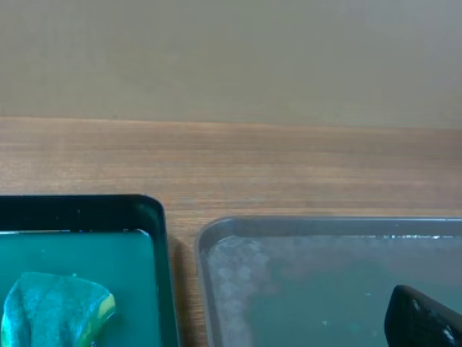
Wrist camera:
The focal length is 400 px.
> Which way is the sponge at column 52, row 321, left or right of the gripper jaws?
left
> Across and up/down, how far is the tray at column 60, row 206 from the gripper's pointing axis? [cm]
left by 11.4 cm, then down by 11.5 cm
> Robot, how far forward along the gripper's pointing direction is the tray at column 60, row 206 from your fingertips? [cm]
23.2 cm
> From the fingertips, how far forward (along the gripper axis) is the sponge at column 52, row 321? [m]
0.111 m
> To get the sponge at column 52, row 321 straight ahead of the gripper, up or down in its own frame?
down
